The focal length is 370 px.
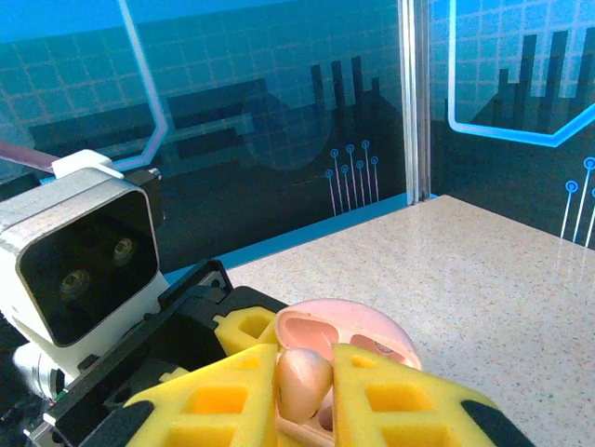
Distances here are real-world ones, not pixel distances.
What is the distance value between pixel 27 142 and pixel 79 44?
16.7cm

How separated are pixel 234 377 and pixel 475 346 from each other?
40.9 centimetres

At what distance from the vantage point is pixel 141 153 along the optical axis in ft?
2.00

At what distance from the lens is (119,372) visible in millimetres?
127

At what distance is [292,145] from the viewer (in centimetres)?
70.9

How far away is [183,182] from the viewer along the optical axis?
653 mm

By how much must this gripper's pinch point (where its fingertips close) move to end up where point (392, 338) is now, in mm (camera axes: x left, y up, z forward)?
(-27, 1, 17)

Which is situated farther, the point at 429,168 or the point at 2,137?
the point at 429,168

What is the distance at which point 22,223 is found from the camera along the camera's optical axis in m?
0.09

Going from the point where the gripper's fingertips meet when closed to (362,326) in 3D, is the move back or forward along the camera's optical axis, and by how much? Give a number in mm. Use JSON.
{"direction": "forward", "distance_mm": 19}

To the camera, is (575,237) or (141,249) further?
(575,237)

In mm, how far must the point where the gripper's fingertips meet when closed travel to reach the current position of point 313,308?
26

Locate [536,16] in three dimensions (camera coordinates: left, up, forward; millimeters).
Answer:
(-338, 299, 511)

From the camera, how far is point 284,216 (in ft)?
2.48

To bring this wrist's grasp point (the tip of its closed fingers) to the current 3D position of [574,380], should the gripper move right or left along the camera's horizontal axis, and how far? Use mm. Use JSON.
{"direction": "right", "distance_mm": 266}

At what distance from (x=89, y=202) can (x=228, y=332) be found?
66 mm

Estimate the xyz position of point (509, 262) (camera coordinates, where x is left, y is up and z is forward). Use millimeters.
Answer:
(-311, -52, 535)

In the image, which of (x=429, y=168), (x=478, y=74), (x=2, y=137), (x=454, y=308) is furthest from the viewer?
(x=429, y=168)

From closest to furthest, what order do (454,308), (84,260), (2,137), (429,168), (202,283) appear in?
(84,260) < (202,283) < (454,308) < (2,137) < (429,168)

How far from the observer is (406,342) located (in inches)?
4.30

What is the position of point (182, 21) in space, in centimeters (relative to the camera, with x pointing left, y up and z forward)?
(18.3, 32.3, 56.9)

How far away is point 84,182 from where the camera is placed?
110mm

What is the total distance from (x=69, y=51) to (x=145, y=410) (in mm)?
630

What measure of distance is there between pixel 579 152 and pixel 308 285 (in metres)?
0.43

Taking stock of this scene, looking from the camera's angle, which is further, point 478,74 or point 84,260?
point 478,74

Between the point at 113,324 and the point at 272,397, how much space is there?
3.94 inches

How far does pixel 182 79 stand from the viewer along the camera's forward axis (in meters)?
0.60
